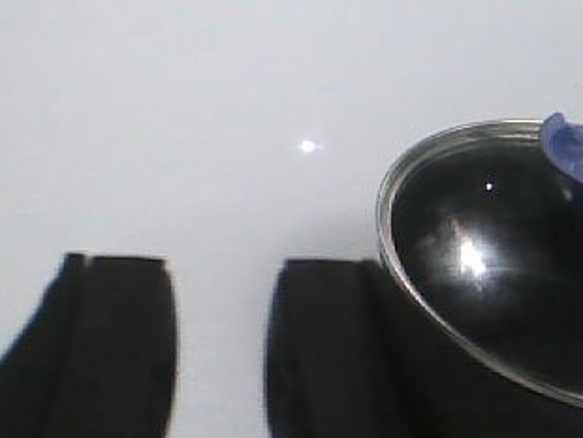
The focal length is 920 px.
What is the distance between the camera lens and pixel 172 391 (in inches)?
3.60

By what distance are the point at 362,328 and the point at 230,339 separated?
14.09 inches

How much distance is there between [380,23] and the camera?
0.71 m

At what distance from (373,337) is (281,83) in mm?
545

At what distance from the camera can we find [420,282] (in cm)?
37.6

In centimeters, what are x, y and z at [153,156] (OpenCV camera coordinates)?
(-8.4, -3.7, 56.0)

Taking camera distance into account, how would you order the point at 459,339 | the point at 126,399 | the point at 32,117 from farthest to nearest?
the point at 32,117 → the point at 459,339 → the point at 126,399

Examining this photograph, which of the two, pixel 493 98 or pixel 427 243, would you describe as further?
pixel 493 98

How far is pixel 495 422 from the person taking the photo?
0.09 m

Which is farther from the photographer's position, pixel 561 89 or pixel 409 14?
pixel 409 14

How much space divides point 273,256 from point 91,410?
0.42m

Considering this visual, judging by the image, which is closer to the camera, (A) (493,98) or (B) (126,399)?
(B) (126,399)

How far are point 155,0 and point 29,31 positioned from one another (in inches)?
4.16

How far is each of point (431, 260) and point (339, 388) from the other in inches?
11.66

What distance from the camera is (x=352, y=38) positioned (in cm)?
68.9

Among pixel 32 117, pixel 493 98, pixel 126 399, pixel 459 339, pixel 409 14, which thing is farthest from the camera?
pixel 409 14

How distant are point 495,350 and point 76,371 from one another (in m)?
0.28

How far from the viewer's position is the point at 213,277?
0.49 m

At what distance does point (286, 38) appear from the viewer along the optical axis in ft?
2.24

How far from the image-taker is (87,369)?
0.09 m

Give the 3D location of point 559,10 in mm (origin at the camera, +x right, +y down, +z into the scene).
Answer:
(215, -168, 745)

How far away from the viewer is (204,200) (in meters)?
0.53

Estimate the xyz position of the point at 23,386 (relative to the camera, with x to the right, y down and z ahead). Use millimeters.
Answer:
(-25, 16, 88)
